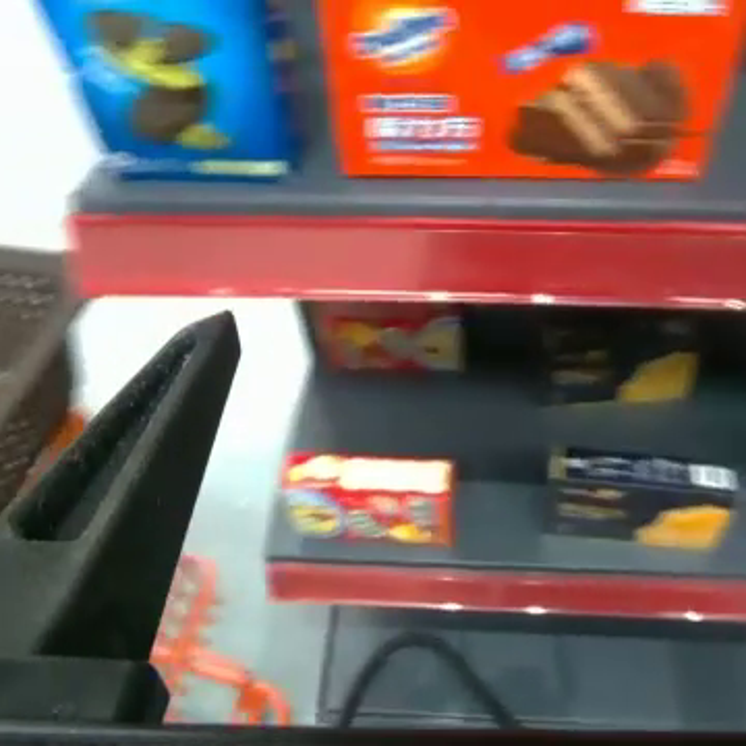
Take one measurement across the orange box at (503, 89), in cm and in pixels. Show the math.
Real size ~ 17.4 cm
Endpoints: (330, 89), (730, 89)
Size in the image = 730 - 330 = 400 px
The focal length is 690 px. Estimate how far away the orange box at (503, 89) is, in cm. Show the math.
Depth = focal length * real size / size in the image = 690 * 17.4 / 400 = 30.0 cm
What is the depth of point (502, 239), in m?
0.320
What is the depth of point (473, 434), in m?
0.808
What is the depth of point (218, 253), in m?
0.336
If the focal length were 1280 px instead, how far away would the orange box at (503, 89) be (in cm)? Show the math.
Depth = focal length * real size / size in the image = 1280 * 17.4 / 400 = 55.7 cm
